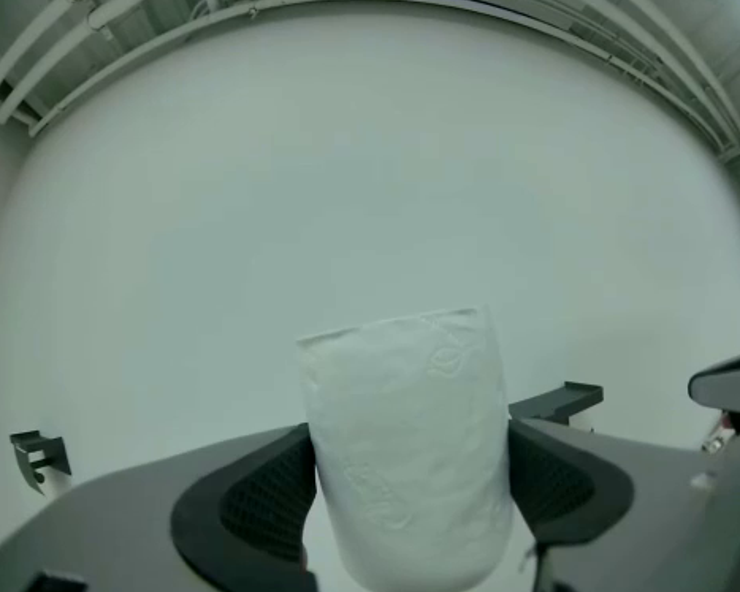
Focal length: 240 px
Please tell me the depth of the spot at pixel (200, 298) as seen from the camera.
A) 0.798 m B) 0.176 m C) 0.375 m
C)
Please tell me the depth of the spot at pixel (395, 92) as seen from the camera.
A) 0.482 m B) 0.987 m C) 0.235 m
A)
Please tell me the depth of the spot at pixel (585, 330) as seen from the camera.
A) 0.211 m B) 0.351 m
B)
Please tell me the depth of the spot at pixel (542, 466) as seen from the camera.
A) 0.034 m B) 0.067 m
B)
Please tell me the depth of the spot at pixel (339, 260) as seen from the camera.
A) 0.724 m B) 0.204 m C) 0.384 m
C)
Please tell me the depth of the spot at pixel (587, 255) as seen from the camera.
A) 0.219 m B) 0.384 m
B)
